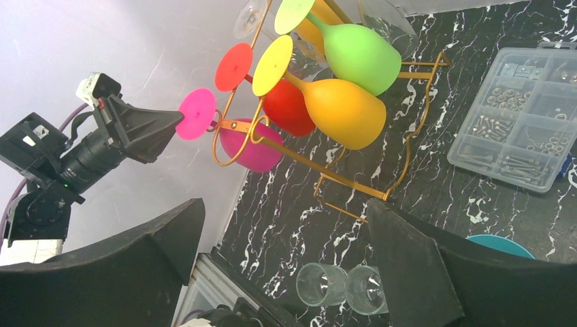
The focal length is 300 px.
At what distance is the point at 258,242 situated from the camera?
0.752m

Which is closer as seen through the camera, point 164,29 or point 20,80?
point 20,80

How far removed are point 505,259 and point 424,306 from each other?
0.028m

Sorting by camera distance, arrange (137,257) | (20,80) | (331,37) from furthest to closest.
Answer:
1. (20,80)
2. (331,37)
3. (137,257)

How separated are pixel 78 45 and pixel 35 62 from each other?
0.080 meters

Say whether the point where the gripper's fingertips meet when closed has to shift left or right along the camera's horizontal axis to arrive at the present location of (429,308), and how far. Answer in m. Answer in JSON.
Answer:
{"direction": "right", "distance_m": 0.048}

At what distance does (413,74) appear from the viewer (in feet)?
1.953

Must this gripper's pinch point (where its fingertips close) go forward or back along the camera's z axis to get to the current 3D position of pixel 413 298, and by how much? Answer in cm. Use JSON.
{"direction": "back", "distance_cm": 5.4}

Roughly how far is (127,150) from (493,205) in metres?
0.539

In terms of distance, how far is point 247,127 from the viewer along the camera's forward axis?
0.352 metres

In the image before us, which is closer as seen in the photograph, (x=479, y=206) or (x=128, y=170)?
(x=479, y=206)

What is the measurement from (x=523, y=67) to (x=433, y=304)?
51.0 cm

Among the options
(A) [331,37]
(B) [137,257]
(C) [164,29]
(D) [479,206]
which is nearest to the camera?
(B) [137,257]

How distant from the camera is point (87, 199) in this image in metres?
0.655

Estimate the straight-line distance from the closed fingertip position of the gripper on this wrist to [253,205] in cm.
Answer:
66.8

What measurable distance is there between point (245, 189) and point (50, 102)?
1.577 ft

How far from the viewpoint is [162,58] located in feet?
2.262

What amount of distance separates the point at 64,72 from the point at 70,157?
0.931 feet

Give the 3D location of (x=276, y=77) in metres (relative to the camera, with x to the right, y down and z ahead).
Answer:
(-0.014, -0.097, 0.321)

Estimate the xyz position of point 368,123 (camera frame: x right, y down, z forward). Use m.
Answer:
(0.103, -0.056, 0.383)

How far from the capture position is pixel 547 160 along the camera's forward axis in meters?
0.393

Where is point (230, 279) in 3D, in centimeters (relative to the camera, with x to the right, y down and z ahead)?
(-15.6, 30.1, 78.3)

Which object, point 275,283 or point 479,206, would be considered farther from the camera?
point 275,283

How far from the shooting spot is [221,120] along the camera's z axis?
39.5 centimetres

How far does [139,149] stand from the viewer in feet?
1.328

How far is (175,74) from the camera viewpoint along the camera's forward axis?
2.357 feet

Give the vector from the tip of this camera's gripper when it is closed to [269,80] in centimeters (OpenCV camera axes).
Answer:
(-1.4, -11.4, 18.2)
